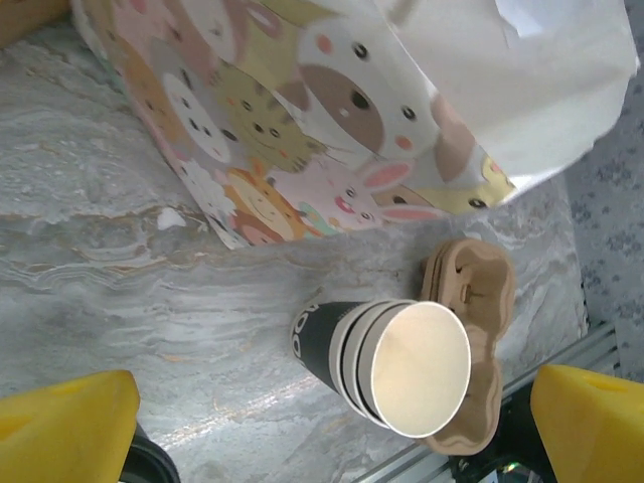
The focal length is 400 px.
**Question:** which is nearer, pixel [617, 151] or pixel [411, 226]
**Answer:** Pixel [411, 226].

**Question:** When you look at this photo, can you tell me which of the two, pixel [389, 88] or pixel [287, 238], is positioned farther away from the camera that took it?
**Answer:** Pixel [287, 238].

**Question:** How far into the scene is pixel [495, 251], counting from the camera?
**Answer:** ~421 millimeters.

**Question:** Tell me: pixel [212, 121] or pixel [509, 316], which is nearer the camera?
**Answer:** Pixel [212, 121].

**Question:** Next, the distance between pixel [617, 151] and pixel [287, 238].
**Answer:** ~624 millimeters.

**Question:** Give me the direct distance from pixel [509, 316] to pixel [389, 88].
**Answer:** ~385 millimeters.

